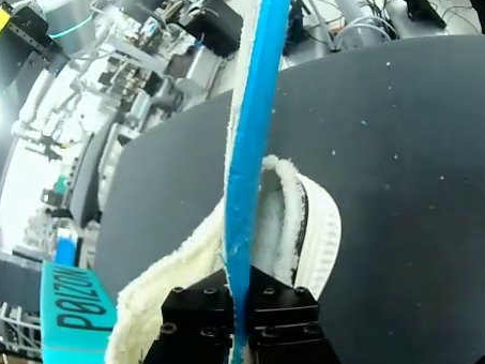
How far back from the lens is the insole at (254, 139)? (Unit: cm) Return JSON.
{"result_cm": 6.7}
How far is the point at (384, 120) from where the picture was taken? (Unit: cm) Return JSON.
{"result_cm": 14.3}
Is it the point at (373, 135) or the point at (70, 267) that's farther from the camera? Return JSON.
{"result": "point at (70, 267)"}
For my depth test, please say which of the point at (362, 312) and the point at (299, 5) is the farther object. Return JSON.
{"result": "point at (299, 5)"}
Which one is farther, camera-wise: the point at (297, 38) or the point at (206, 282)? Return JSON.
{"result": "point at (297, 38)"}
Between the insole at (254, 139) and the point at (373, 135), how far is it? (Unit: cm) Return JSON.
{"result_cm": 12.5}
